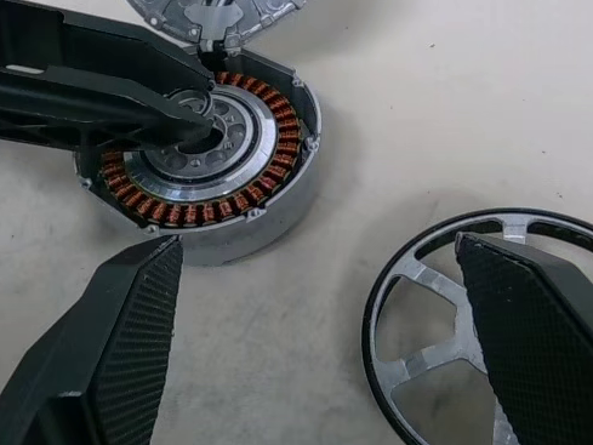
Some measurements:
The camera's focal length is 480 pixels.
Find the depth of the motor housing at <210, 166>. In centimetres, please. 17.5 centimetres.
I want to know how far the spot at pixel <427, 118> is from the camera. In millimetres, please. 214 millimetres.
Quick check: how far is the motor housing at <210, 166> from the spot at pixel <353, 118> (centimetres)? 7.5 centimetres.
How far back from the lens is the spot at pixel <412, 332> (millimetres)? 164 millimetres.
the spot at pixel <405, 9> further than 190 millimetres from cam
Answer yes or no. Yes.
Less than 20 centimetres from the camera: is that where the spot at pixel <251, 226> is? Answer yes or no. Yes.
